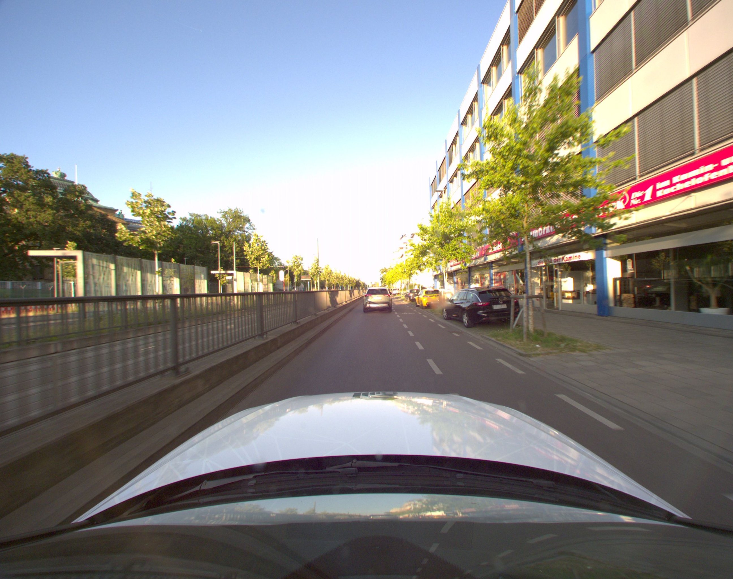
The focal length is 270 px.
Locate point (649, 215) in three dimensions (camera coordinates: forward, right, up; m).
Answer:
(8.17, 8.26, 2.15)

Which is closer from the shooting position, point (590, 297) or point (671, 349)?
point (671, 349)

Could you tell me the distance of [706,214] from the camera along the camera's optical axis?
7546 millimetres

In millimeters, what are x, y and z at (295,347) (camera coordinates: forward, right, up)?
(6520, -1800, -1403)

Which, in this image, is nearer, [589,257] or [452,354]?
[452,354]

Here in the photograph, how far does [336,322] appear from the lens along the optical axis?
1221cm

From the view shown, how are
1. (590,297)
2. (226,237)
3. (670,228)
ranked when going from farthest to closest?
1. (226,237)
2. (590,297)
3. (670,228)

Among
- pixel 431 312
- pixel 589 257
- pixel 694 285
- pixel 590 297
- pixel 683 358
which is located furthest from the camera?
pixel 431 312

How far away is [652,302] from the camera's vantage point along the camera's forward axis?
50.8ft

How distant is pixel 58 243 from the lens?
41.0 meters

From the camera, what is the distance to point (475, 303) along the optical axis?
986cm

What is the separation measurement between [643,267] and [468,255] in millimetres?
10814

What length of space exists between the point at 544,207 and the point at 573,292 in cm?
1029

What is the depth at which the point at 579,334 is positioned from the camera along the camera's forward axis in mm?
7409

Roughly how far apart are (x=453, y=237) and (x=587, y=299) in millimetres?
7427

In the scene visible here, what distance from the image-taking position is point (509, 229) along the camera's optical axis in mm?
7079

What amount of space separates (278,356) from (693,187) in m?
10.8

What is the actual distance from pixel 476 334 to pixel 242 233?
6844cm

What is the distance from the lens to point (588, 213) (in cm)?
731

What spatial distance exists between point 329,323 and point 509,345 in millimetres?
6677

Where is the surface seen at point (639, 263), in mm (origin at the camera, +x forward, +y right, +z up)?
(16609, 16220, 1473)

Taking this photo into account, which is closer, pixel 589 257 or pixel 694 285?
pixel 694 285

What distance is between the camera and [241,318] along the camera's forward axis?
16.9ft
